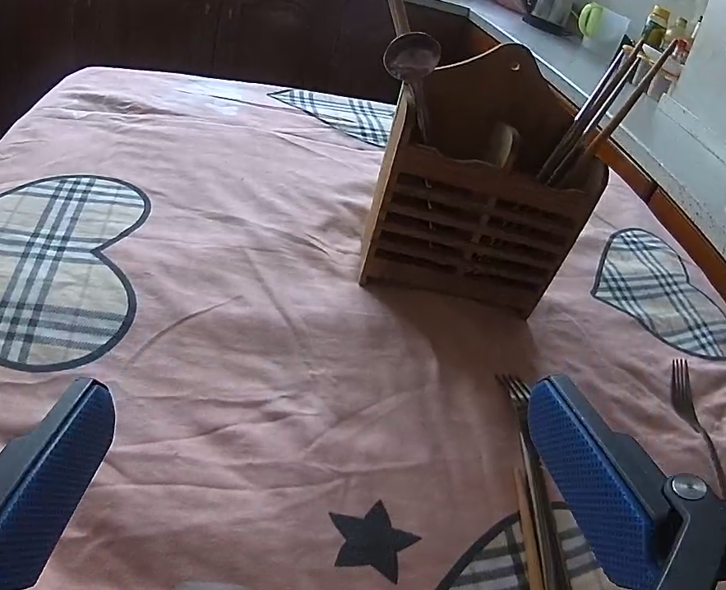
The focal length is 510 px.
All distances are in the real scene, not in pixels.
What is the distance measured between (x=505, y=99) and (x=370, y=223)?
0.137 meters

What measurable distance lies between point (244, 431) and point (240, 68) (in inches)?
53.24

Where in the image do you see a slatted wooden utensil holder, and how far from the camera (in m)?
(483, 212), 0.334 m

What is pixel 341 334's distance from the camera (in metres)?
0.332

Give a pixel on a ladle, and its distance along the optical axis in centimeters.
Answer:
[409, 60], 28.1 centimeters

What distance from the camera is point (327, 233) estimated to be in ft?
1.344

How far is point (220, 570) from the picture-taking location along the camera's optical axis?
205 mm

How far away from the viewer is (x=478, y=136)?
355mm

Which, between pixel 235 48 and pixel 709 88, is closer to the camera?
pixel 709 88

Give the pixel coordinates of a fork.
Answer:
(529, 463)

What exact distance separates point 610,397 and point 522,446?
0.100 m

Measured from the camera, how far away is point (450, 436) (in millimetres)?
296

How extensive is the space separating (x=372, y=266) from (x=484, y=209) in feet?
0.300

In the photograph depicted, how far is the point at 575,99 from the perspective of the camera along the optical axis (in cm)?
85.8

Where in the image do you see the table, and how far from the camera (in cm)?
(232, 331), 31.0 cm

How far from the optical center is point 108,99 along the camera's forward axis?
1.578 feet

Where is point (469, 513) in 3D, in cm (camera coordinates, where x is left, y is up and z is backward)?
(-6.0, -12.2, -25.9)

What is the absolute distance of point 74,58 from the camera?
121.4 cm

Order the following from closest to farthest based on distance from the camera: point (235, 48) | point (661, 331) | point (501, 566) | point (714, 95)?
point (501, 566), point (661, 331), point (714, 95), point (235, 48)

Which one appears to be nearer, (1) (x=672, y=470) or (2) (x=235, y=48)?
(1) (x=672, y=470)

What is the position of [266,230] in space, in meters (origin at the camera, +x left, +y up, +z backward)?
(0.075, 0.050, -0.389)
